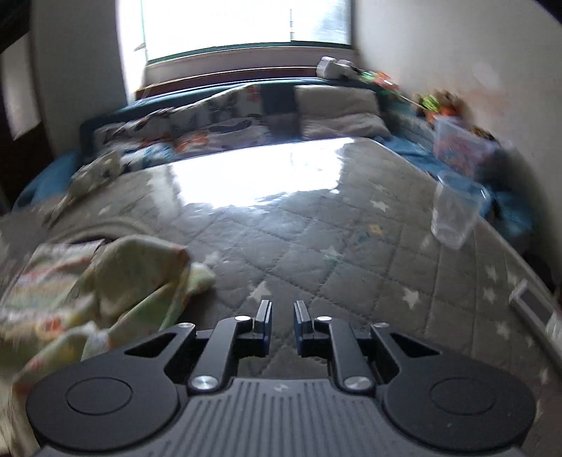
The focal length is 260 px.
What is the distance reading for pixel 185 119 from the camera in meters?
1.422

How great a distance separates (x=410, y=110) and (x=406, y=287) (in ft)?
5.831

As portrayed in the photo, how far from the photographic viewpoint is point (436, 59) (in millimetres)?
1215

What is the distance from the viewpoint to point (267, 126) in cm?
160.5

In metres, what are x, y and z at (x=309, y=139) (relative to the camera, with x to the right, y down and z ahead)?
(0.175, -0.653, 1.545)

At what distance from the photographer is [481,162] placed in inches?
37.32

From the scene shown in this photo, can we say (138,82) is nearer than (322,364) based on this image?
No

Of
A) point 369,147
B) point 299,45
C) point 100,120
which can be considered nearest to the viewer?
point 369,147

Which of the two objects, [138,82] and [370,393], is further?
[138,82]

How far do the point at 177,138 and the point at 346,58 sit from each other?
189.9cm

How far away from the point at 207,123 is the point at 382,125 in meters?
1.156

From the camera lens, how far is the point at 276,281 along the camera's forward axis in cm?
24.5

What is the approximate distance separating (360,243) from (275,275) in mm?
105

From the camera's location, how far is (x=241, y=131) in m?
1.487

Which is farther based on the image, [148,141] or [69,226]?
[148,141]

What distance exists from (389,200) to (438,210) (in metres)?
0.092

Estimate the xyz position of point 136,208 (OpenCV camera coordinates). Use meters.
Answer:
(-0.232, -0.055, 0.368)

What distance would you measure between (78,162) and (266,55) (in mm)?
1820

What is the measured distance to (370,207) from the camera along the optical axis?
33.9cm

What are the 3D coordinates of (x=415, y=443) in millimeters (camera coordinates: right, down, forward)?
(26, 39, 34)

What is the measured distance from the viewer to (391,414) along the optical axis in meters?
0.043

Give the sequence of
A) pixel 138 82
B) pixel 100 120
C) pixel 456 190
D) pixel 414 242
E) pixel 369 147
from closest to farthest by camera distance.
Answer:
1. pixel 456 190
2. pixel 414 242
3. pixel 369 147
4. pixel 100 120
5. pixel 138 82

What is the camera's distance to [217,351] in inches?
2.78
